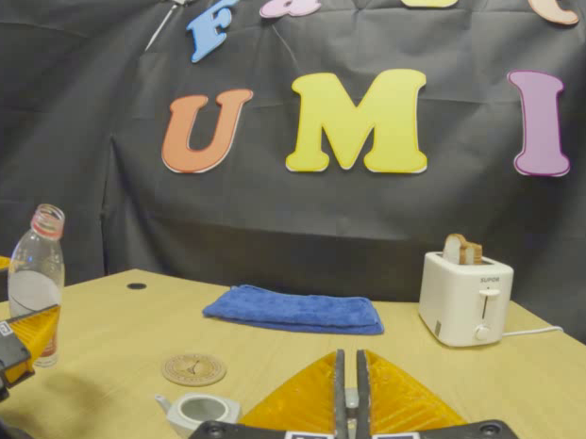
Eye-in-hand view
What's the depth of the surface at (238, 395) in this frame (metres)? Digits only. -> 0.323
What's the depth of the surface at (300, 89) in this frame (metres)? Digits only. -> 0.766
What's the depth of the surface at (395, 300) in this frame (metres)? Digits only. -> 0.686
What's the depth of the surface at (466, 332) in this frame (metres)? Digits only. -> 0.407
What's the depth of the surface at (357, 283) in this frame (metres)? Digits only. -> 0.712
